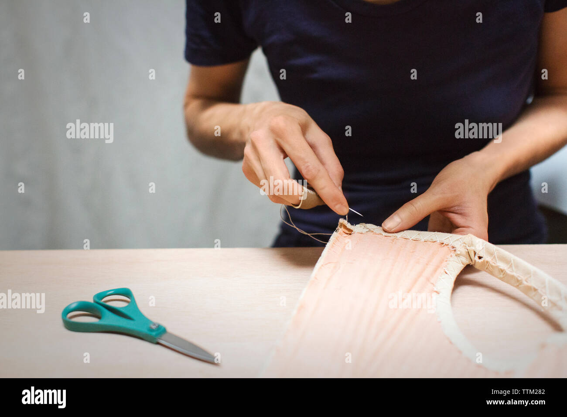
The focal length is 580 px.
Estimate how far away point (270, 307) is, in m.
0.744
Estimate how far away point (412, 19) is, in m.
1.038
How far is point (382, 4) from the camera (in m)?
1.030
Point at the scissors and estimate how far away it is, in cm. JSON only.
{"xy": [128, 323], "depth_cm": 69.5}
